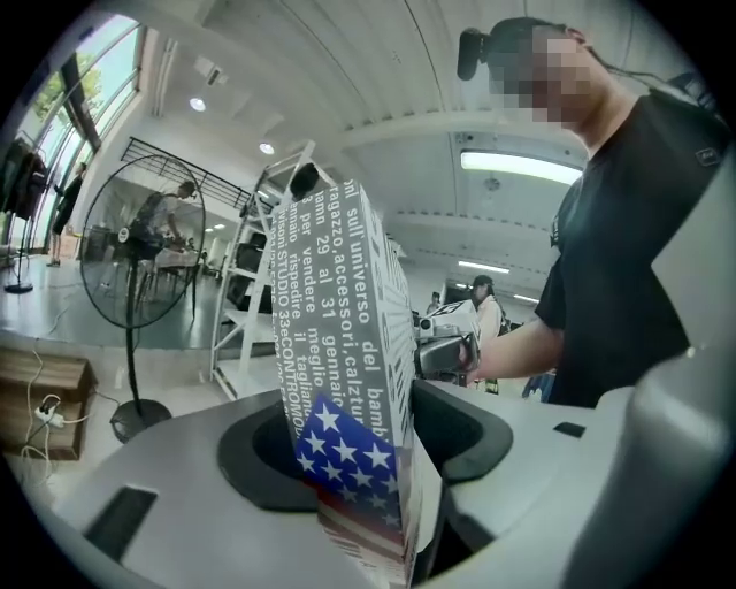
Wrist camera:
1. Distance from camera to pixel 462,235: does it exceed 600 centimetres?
nope
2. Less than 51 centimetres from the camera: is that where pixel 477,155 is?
nope
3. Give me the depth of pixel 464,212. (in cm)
~265.3 centimetres
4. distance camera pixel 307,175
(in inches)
~37.6 inches
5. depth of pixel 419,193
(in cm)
~254.6 centimetres
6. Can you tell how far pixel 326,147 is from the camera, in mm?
~1712 millimetres
